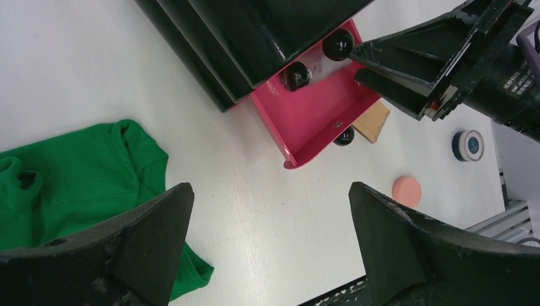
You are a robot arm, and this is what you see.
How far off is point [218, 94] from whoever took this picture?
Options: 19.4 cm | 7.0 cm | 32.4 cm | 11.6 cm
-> 32.4 cm
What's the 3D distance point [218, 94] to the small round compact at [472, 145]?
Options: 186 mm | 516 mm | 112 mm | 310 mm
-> 516 mm
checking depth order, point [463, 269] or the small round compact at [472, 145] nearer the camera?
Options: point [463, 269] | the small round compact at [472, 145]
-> point [463, 269]
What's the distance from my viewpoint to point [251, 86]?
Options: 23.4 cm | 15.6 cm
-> 23.4 cm
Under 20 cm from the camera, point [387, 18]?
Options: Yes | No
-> No
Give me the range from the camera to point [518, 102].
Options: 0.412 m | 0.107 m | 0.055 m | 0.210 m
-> 0.210 m
